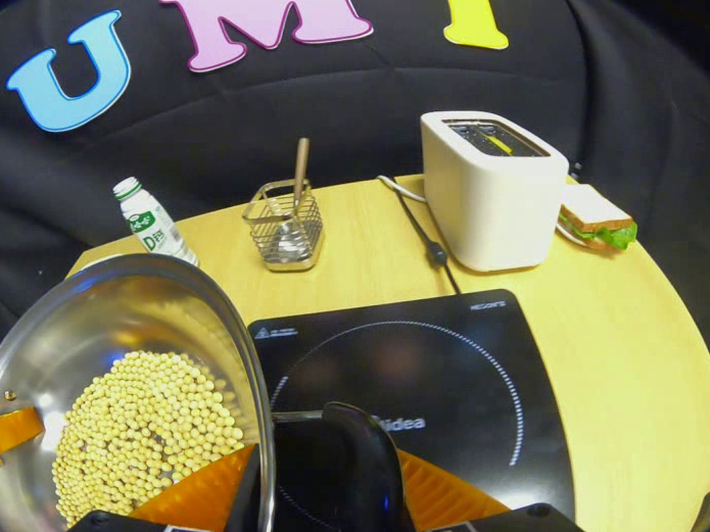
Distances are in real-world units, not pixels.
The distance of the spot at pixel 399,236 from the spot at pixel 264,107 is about 18 in.
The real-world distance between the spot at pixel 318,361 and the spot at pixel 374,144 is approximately 24 in.
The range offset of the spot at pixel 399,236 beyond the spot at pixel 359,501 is 16 in.
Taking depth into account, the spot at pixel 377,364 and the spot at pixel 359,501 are 8 in apart.
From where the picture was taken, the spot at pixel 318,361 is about 11 in away.
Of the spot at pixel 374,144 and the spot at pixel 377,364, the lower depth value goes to the spot at pixel 377,364.
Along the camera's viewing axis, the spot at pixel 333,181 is 30 in out.
